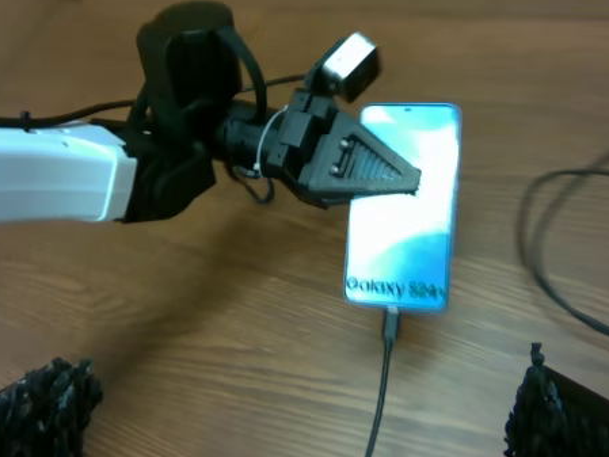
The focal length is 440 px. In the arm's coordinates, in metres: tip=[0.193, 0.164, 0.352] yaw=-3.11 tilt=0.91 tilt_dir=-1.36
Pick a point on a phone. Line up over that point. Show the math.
Phone: pixel (402, 224)
Where the gripper would land: (395, 432)
Offset right in the picture ~ 0.024 m
Offset up in the picture ~ 0.132 m
Picture right, in the arm's axes = (cos(yaw), sin(yaw)) = (cos(-3.11), sin(-3.11)) = (-1.000, -0.032)
Picture up, in the arm's axes = (-sin(yaw), cos(yaw)) = (0.032, -1.000)
Move = offset right * picture right + offset up * picture up = 0.024 * (-1.000, -0.032) + 0.132 * (0.032, -1.000) = (-0.020, -0.133) m
Target = tip + move = (0.193, 0.164) + (-0.020, -0.133) = (0.173, 0.031) m
Length of the move = sqrt((-0.020)**2 + (-0.133)**2) = 0.134 m
Lined up before the move (within 0.02 m)? 0.134 >= 0.02, so no
